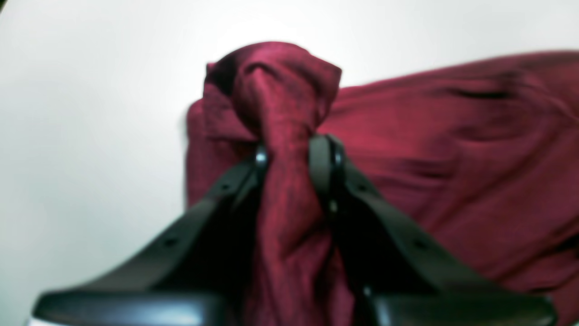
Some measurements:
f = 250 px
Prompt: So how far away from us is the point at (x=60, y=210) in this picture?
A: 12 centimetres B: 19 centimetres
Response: B

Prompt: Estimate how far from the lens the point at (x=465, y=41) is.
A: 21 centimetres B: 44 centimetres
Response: A

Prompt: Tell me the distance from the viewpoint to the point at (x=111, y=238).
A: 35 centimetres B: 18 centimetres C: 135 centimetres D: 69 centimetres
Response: B

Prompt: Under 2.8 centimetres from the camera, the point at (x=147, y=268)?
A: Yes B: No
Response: B

